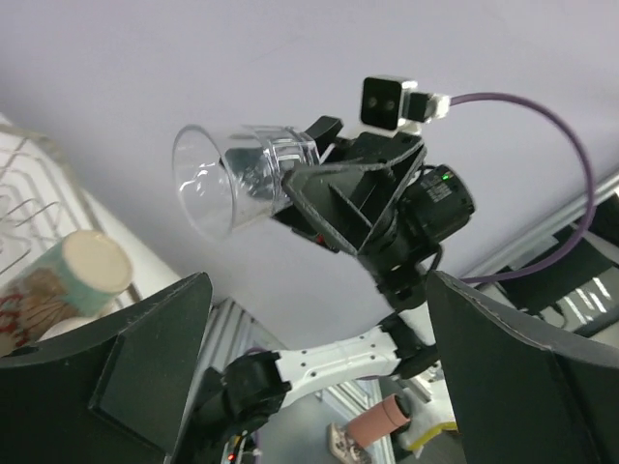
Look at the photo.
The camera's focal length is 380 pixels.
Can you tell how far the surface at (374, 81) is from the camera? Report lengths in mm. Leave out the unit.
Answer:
312
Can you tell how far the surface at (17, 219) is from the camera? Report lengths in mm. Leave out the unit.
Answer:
521
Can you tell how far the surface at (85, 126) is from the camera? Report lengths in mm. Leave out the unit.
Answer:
697
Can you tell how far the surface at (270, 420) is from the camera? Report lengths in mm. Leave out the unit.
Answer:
680
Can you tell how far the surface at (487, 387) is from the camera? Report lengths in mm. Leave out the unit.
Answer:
94
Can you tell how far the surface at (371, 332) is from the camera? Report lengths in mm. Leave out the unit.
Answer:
589
